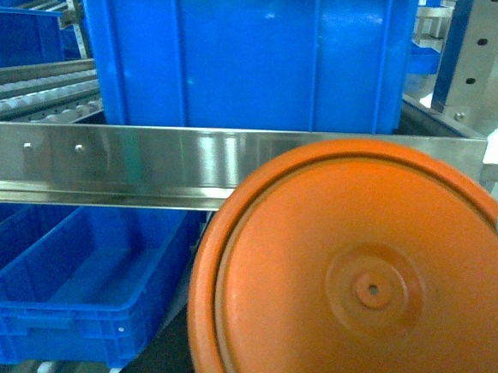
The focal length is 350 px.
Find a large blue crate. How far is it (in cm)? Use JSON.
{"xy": [248, 47], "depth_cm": 34.5}
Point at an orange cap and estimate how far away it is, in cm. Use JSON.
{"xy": [369, 270], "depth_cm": 13.5}
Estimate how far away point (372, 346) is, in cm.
11.8
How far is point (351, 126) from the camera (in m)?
0.377
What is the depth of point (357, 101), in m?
0.365
